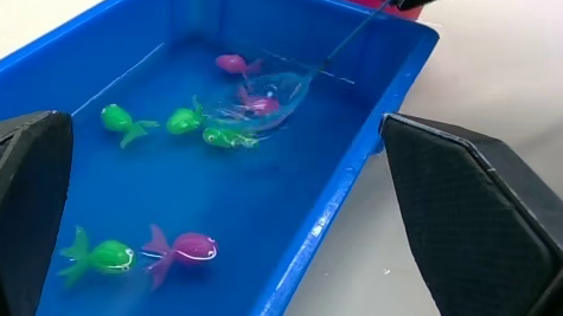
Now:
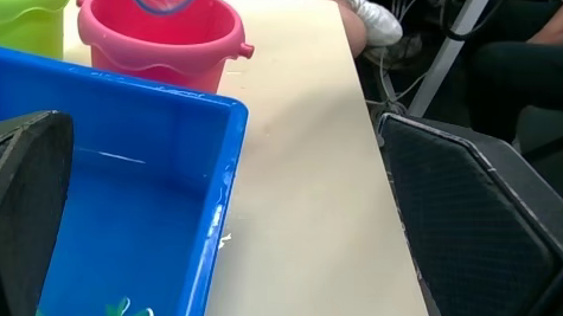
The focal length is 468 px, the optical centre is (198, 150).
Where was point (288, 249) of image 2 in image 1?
hidden
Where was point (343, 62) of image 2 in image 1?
out of view
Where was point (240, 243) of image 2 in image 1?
hidden
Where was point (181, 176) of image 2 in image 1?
[363, 94]
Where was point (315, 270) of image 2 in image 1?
hidden
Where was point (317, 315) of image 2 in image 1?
hidden
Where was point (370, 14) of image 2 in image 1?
out of view
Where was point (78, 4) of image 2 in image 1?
out of view
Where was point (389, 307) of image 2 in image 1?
hidden
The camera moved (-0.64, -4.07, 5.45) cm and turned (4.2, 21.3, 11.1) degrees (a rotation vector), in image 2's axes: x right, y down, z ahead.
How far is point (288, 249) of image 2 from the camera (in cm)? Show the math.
Match in image 1: hidden, so can't triangulate
Depth by eye: about 29.2 cm
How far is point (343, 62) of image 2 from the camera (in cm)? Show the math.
Match in image 1: out of view, so can't triangulate
Depth by eye: about 49.4 cm
